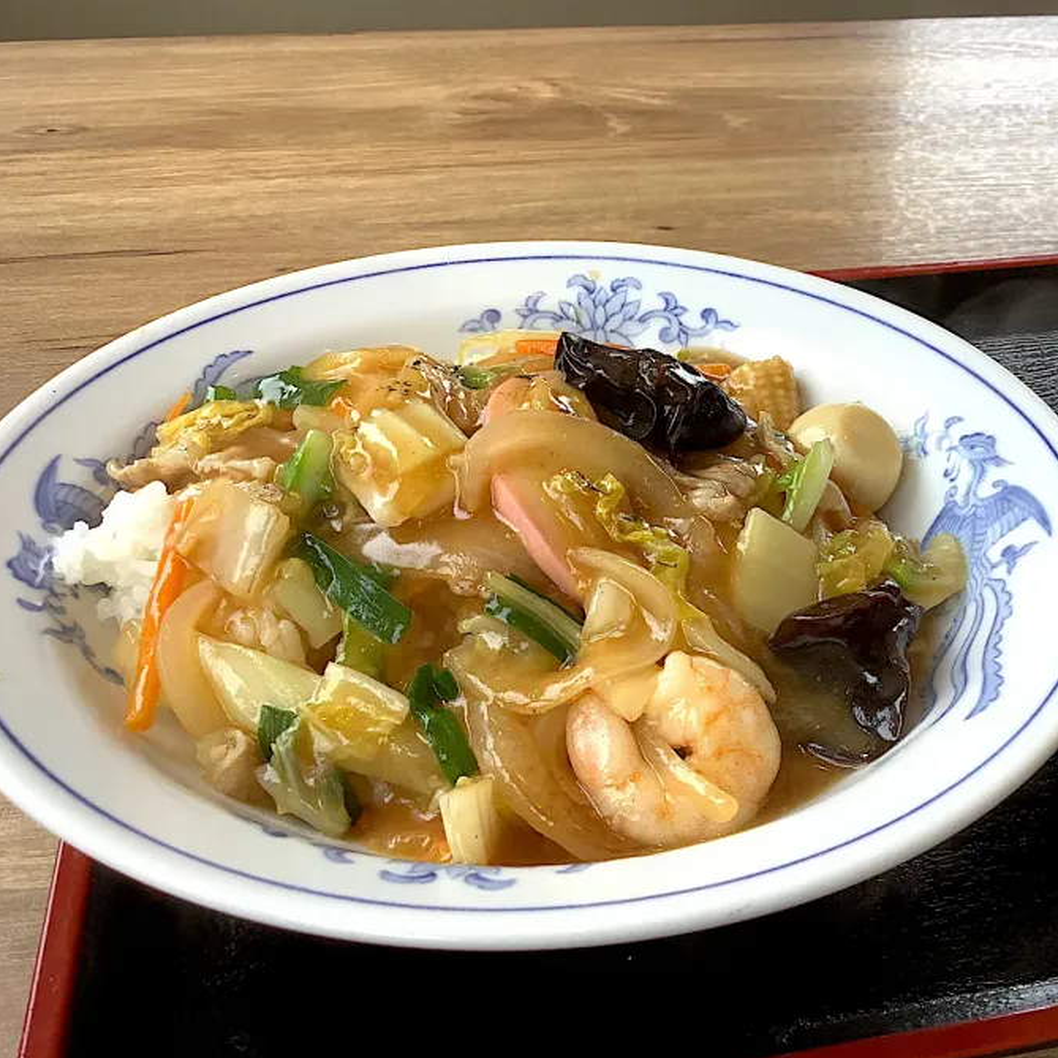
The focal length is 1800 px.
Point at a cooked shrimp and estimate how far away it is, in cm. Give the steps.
Pixel: (677, 756)
Endpoints: (578, 782), (777, 729)
Size in pixels = √((777 - 578)² + (782 - 729)²) = 206 px
True size ≈ 3.9 cm
Distance from the camera = focal length · true size / size in pixels = 1800 · 3.9 / 206 = 34.1 cm
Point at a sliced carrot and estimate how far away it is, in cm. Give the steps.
Pixel: (151, 623)
Endpoints: (135, 731), (185, 500)
Size in pixels = √((185 - 135)² + (731 - 500)²) = 236 px
True size ≈ 4.8 cm
Distance from the camera = focal length · true size / size in pixels = 1800 · 4.8 / 236 = 36.6 cm
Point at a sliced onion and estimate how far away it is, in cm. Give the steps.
Pixel: (593, 464)
Endpoints: (476, 432), (726, 552)
Size in pixels = √((726 - 476)² + (552 - 432)²) = 277 px
True size ≈ 5.8 cm
Distance from the camera = focal length · true size / size in pixels = 1800 · 5.8 / 277 = 37.7 cm
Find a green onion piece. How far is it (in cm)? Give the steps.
Pixel: (355, 590)
Endpoints: (299, 540), (402, 633)
Size in pixels = √((402 - 299)² + (633 - 540)²) = 139 px
True size ≈ 2.8 cm
Distance from the camera = focal length · true size / size in pixels = 1800 · 2.8 / 139 = 36.3 cm
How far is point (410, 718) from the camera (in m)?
0.35
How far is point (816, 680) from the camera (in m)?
0.37
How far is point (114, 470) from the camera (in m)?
0.40
